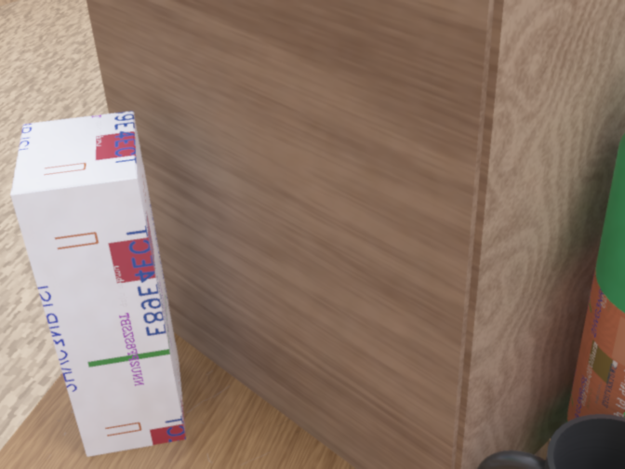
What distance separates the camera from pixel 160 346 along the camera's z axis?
21.01 inches

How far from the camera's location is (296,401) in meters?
0.58

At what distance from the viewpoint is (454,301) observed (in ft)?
1.36

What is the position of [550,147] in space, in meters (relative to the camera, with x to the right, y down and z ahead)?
(0.111, -0.041, 0.400)

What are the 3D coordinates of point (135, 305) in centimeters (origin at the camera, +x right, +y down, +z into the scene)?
(-10.6, 4.2, 51.2)

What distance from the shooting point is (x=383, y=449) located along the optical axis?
20.65 inches

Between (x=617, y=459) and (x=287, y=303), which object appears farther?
(x=287, y=303)

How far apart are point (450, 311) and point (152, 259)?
17.8 centimetres

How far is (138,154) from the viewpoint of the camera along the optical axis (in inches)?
19.89

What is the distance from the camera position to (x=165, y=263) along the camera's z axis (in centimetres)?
63.2

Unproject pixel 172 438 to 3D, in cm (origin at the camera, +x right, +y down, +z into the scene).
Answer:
(-9.5, 13.9, 58.2)

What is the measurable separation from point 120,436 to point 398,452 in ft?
0.62

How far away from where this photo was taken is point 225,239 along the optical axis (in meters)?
0.55

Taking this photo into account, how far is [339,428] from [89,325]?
0.561ft

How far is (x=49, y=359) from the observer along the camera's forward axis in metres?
1.96

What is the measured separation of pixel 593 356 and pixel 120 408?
296 millimetres

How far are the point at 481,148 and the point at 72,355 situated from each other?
0.29 metres

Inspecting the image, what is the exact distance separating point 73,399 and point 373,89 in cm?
29.2

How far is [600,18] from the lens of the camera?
385 millimetres
